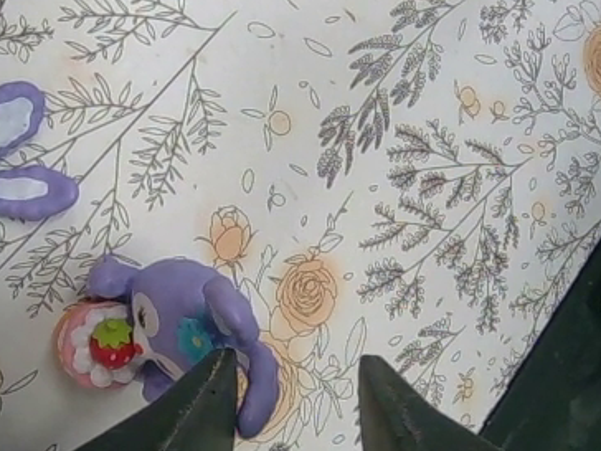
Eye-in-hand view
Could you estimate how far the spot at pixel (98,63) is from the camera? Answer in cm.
21.1
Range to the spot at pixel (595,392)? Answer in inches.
13.4
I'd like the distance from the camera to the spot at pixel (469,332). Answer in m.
0.292
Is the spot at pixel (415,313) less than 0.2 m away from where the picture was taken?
no
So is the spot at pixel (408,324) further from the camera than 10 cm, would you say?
yes
